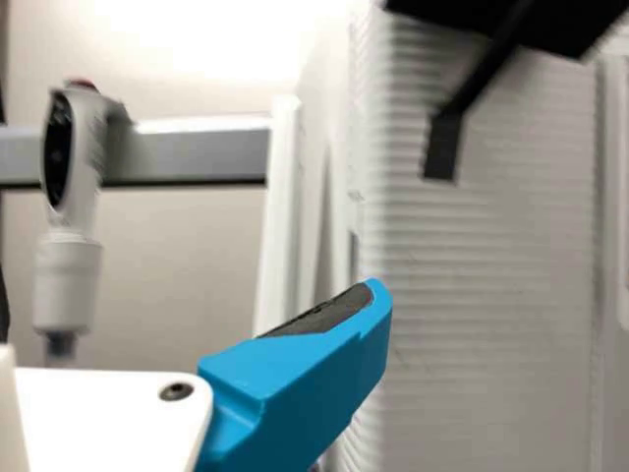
Operator: How far does the pipette at column 67, row 211 lie from the point of view of this shot (inches)?
Robot: about 10.9 inches
Operator: Give the depth of pixel column 534, row 364 relative to the camera. Answer in inches.
Robot: about 8.6 inches
Operator: What's the spatial distance between the pipette at column 67, row 211 and pixel column 534, row 364 (inches)?
Robot: about 11.3 inches
Operator: Work out which of pixel column 131, row 119 and pixel column 149, row 27 is closer to the camera.
Robot: pixel column 131, row 119
Operator: how far between pixel column 516, row 129 and pixel column 131, row 119
Answer in inches.
Robot: about 10.0 inches
Operator: Checking: how far is pixel column 583, row 186 from my camera right now (inches)?
Robot: about 8.8 inches
